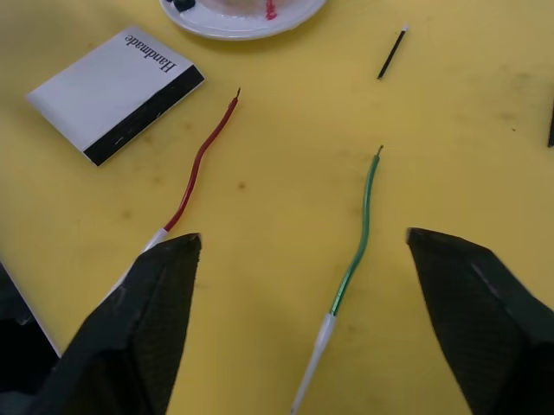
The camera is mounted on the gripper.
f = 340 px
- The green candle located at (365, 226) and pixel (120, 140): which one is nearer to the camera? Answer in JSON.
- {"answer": "green candle located at (365, 226)"}
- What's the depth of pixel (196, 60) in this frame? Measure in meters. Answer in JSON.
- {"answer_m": 0.219}
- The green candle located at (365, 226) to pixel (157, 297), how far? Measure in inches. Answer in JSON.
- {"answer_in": 4.5}
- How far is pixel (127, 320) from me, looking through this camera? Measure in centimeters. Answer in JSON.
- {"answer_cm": 6.0}
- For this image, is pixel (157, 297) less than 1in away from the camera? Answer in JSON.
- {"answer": false}
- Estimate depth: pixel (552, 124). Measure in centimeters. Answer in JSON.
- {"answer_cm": 18.5}
